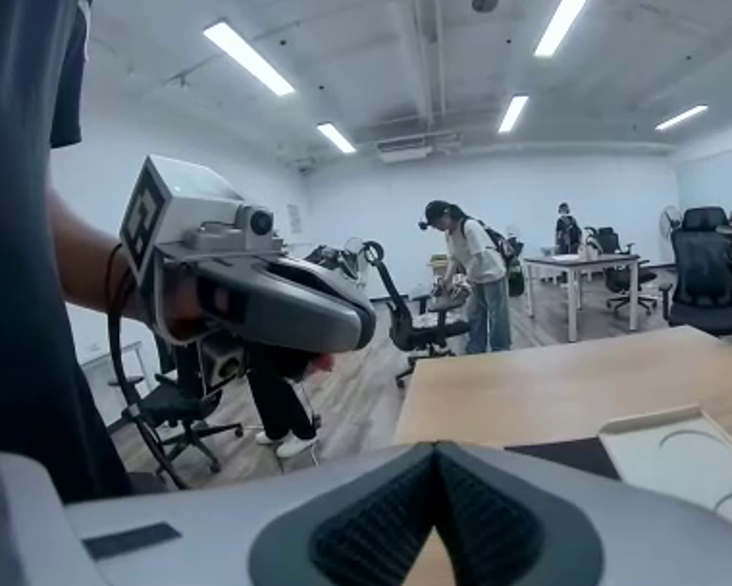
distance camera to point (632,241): 4.33 meters
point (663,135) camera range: 3.52 meters
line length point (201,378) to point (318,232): 5.87 meters
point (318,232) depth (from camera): 5.88 meters
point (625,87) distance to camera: 3.10 meters
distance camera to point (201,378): 0.21 meters
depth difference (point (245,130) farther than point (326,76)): 0.65 meters
